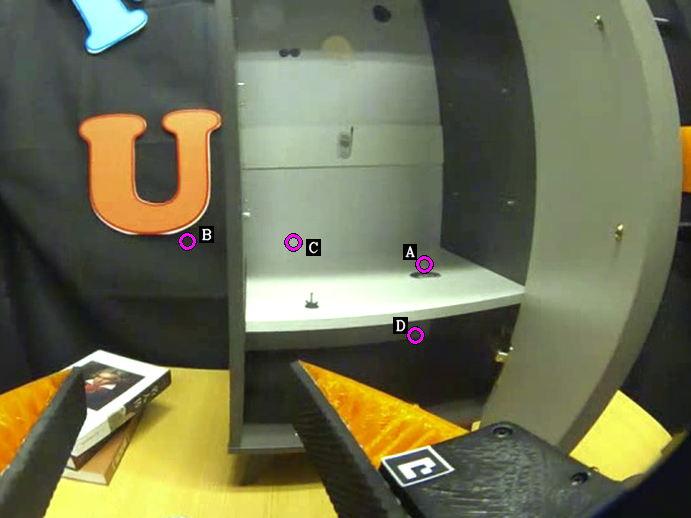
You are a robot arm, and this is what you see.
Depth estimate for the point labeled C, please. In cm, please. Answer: 64.0 cm
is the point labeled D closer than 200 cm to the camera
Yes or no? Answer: Yes
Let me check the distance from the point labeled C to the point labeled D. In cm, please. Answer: 29.2 cm
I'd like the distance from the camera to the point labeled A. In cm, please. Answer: 59.7 cm
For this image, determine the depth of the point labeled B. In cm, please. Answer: 75.9 cm
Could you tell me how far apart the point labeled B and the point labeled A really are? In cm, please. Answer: 46.4 cm
